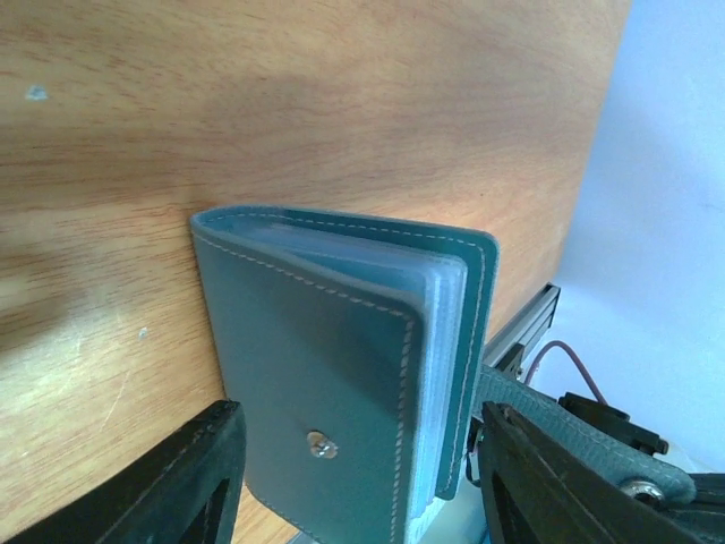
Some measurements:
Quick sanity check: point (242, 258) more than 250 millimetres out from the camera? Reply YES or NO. NO
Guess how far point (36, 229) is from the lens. Point (36, 229) sits about 91 millimetres away.
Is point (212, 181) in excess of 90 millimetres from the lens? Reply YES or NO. YES
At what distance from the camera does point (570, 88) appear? About 411 millimetres from the camera.
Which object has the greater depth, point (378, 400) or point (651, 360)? The more distant is point (651, 360).
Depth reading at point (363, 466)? Approximately 113 millimetres.
